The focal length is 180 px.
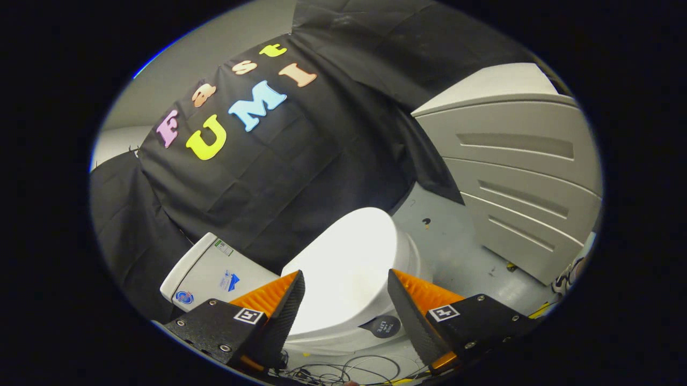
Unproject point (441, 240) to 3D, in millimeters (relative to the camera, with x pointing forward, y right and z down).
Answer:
(630, 374, 188)

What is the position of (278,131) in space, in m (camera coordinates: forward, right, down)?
(0.928, -0.426, -0.479)

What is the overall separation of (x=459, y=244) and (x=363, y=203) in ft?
2.176

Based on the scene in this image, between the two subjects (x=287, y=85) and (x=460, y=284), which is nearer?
(x=460, y=284)

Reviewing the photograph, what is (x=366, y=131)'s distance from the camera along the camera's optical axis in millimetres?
1015

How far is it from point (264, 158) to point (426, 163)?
3.150ft

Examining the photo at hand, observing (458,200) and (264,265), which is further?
(264,265)

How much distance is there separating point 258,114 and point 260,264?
3.739 ft

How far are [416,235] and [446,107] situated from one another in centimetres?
68.9

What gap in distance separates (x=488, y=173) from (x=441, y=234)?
49.7cm

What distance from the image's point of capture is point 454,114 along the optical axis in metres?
0.196

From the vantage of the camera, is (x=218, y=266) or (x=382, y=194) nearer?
(x=218, y=266)

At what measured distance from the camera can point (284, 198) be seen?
1006mm

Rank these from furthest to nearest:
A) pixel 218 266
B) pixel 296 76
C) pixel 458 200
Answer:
pixel 296 76 > pixel 458 200 > pixel 218 266

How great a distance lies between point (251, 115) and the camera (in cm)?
87.0

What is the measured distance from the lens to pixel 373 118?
37.51 inches

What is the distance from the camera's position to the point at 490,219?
0.316m

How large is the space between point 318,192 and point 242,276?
0.716 meters

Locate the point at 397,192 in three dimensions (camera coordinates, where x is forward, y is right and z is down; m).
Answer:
(1.131, 0.321, -0.060)

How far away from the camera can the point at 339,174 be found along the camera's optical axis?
3.414 ft

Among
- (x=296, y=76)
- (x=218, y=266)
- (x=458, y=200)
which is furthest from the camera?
(x=296, y=76)

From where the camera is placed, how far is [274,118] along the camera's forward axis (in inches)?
35.65

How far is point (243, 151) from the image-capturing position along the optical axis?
35.72 inches
